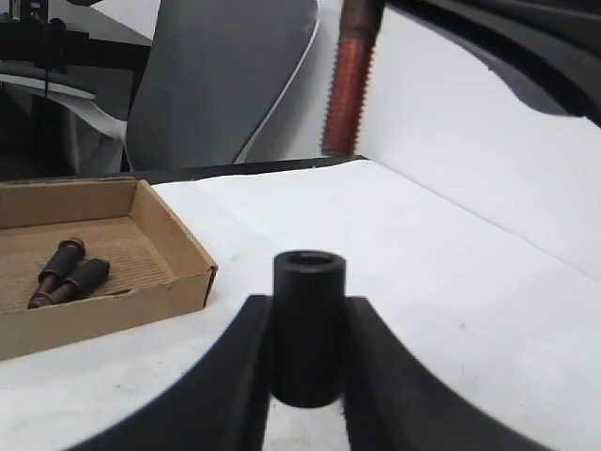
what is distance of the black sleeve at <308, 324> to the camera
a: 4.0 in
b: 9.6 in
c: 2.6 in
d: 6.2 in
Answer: a
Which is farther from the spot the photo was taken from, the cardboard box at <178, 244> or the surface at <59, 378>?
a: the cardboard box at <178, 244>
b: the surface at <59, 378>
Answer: a
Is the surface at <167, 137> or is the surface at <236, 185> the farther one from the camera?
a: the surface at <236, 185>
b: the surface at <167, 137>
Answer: b
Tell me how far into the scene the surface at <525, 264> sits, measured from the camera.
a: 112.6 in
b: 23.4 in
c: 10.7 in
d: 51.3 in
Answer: b
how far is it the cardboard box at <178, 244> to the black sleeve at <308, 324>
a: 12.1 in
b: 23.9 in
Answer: a
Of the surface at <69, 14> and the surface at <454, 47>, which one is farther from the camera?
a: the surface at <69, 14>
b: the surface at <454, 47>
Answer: a
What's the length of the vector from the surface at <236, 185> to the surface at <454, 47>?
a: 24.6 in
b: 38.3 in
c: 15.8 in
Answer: c
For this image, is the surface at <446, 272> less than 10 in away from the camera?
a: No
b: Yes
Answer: a
